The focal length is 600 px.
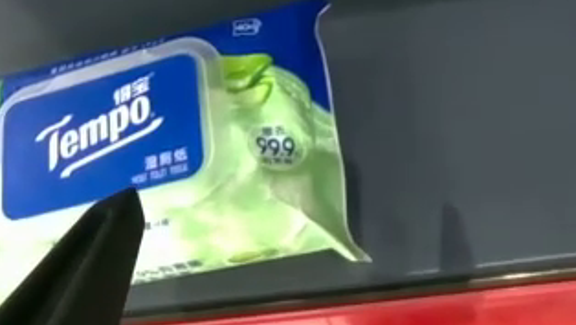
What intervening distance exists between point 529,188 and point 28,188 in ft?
0.706

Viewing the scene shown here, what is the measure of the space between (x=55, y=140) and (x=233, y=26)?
0.295ft

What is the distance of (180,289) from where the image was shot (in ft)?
0.898

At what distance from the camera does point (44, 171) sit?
0.264 meters

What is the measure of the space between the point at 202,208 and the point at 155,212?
2.0 cm

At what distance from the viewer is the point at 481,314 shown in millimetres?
259

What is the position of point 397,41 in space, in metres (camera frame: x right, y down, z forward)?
(0.052, -0.057, 0.294)

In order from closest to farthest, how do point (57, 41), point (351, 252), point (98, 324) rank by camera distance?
point (98, 324) → point (351, 252) → point (57, 41)

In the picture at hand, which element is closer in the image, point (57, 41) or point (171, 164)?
point (171, 164)

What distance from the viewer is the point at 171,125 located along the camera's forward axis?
0.814ft

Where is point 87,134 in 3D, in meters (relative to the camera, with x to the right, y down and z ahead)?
(-0.083, -0.011, 0.261)

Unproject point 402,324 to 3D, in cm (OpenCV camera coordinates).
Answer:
(5.2, 7.3, 26.5)

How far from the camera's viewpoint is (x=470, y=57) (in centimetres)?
28.3

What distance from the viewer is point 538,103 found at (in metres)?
0.268

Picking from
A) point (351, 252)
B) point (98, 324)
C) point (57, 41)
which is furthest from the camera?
point (57, 41)

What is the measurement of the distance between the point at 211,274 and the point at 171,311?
0.083ft

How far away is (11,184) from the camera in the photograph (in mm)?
269

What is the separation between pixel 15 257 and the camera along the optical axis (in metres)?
0.258

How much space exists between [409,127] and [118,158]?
0.419 ft

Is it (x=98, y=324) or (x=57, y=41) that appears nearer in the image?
(x=98, y=324)

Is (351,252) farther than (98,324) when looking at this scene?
Yes

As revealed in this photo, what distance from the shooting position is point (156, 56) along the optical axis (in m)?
0.262

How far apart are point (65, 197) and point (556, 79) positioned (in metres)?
0.220
